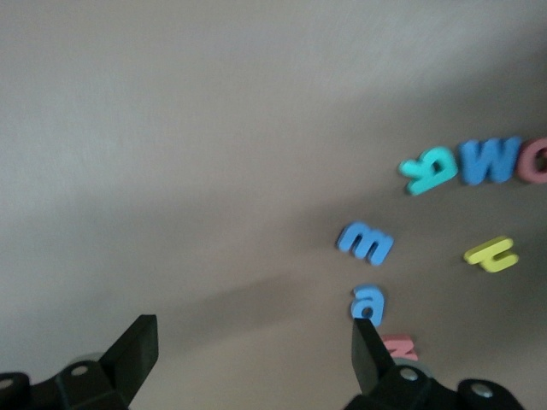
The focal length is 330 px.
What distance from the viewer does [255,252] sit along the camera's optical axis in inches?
10.01

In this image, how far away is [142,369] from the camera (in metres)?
0.134

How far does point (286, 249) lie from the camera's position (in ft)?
0.833

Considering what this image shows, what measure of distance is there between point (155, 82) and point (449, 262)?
255mm

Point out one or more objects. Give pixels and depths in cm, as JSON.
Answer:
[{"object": "pinkish-red letter", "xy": [400, 345], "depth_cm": 27.0}]

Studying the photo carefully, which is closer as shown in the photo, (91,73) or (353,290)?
(91,73)

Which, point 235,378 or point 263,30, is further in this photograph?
point 235,378

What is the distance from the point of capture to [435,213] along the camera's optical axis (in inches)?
9.79

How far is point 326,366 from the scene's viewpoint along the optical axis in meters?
0.281

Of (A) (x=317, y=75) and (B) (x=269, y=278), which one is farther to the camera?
(B) (x=269, y=278)

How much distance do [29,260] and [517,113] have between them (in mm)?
377

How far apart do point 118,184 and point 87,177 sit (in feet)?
0.074

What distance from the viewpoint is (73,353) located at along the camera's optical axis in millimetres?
275

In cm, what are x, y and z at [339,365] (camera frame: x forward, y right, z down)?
(28.0, 5.4, 13.3)

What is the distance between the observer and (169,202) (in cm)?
24.4

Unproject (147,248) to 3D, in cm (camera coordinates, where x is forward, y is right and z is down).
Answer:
(25.2, -9.8, 3.1)

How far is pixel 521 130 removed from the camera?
0.770ft
